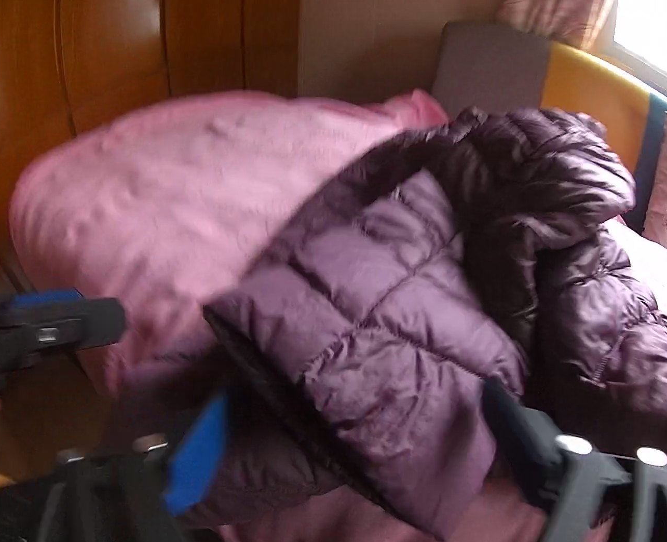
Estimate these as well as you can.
camera-nearest of the spot at pixel 433,342 and the spot at pixel 239,202 = spot at pixel 433,342
the spot at pixel 259,333 camera distance (centimetres) = 10
depth to the spot at pixel 193,92 (centimetres) = 111
the spot at pixel 340,308 depth estimate (centimetres) = 12
dist the spot at pixel 259,333 to the spot at pixel 305,23 (centimetres) = 184
line length the spot at pixel 340,308 to the spot at pixel 239,202 (centimetres) = 25
the spot at pixel 305,23 range from camera (centimetres) = 134
viewer distance to the spot at pixel 233,238 (centimetres) = 28
